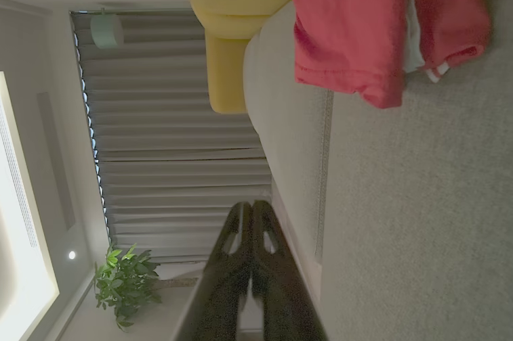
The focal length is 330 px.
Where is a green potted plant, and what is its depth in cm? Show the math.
Location: (126, 277)
Edge pixels: (97, 306), (152, 262)
Size in pixels = √((152 - 97)² + (306 - 262)²) = 70 px
Actual size ≈ 69.5 cm
Distance from the camera = focal length · actual size / size in pixels = 330 · 69.5 / 70 = 327.6 cm
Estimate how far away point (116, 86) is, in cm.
343.8
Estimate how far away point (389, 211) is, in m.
0.233
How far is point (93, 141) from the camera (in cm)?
360.9
